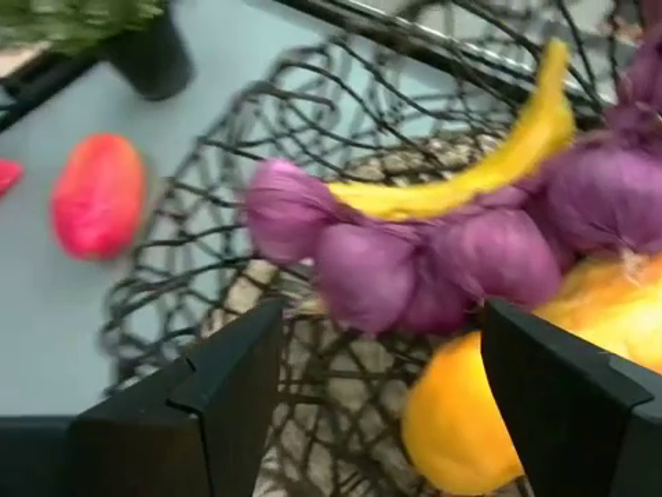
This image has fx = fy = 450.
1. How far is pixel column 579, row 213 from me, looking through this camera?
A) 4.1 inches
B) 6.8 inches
B) 6.8 inches
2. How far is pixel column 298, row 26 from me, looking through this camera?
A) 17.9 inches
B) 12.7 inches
A) 17.9 inches
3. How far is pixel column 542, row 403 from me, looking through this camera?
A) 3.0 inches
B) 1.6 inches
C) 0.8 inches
A) 3.0 inches
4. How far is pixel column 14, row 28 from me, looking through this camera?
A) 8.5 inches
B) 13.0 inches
B) 13.0 inches
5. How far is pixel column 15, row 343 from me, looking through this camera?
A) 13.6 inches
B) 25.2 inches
A) 13.6 inches
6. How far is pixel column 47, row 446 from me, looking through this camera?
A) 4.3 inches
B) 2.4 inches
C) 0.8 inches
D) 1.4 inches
D) 1.4 inches
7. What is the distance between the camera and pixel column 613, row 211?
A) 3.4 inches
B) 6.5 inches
B) 6.5 inches
